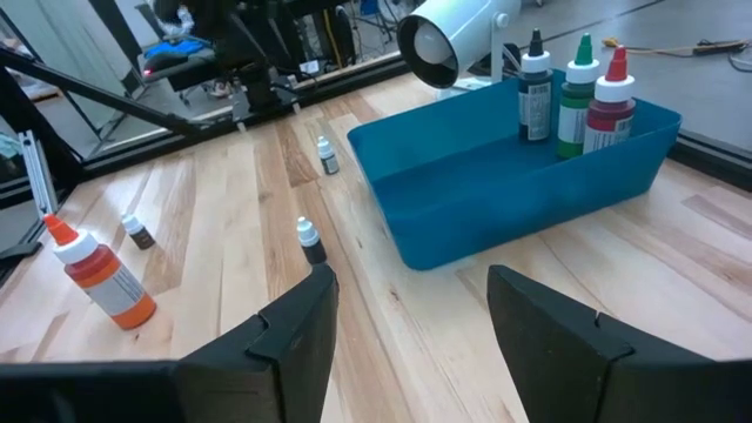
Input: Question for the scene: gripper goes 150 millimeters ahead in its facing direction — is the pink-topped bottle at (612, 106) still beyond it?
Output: yes
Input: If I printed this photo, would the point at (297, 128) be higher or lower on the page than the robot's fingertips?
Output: higher
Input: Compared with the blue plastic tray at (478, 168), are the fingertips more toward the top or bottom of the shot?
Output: bottom
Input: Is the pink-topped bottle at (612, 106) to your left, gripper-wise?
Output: no
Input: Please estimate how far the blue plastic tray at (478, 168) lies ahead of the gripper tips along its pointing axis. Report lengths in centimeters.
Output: 32.7 centimeters
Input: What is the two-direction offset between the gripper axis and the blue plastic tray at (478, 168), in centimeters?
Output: 10.4 centimeters to the right / 4.8 centimeters down
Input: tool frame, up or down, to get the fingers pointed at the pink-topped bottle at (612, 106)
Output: up
